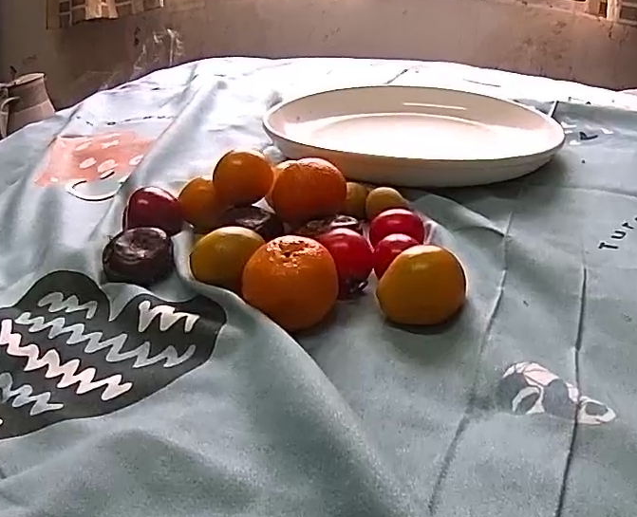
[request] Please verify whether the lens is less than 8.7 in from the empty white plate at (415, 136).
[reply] No.
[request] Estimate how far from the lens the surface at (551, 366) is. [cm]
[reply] 22.7 cm.
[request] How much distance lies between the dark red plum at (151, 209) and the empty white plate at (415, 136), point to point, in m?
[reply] 0.260 m.
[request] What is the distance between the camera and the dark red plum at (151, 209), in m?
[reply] 0.359 m.
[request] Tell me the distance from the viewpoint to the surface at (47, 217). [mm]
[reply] 418 mm.
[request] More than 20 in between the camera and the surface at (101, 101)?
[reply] Yes.
